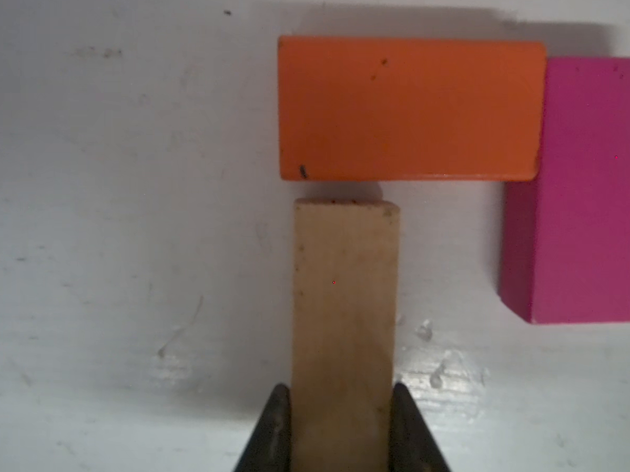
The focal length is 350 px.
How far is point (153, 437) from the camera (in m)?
0.102
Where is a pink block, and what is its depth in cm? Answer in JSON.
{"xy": [576, 214], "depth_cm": 8.4}
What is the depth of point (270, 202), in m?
0.095
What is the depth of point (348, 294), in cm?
8.2
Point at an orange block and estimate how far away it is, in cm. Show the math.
Location: (394, 109)
Edges: (278, 107), (542, 113)
Size in pixels = √((542 − 278)² + (113 − 107)²) = 264 px
Physical size ≈ 5.9 cm
Depth = focal length × physical size ÷ size in pixels = 350 × 5.9 ÷ 264 = 7.8 cm
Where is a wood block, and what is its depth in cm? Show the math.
Location: (345, 234)
Edges: (292, 360), (392, 362)
Size in pixels = √((392 − 292)² + (362 − 360)²) = 100 px
Physical size ≈ 2.4 cm
Depth = focal length × physical size ÷ size in pixels = 350 × 2.4 ÷ 100 = 8.4 cm
